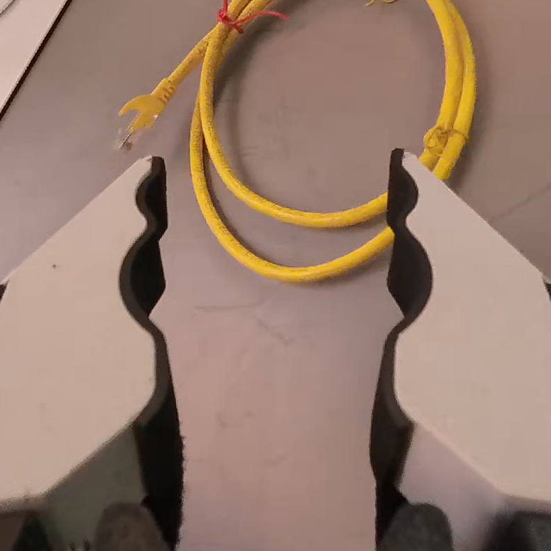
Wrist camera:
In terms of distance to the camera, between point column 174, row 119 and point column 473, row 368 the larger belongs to point column 174, row 119.
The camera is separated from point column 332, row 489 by 209 millimetres.
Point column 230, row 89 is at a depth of 262 millimetres.
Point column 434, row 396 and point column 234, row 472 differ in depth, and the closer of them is point column 434, row 396.
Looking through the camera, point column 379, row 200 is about 208 millimetres away.
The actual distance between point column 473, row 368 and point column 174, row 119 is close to 230 millimetres.
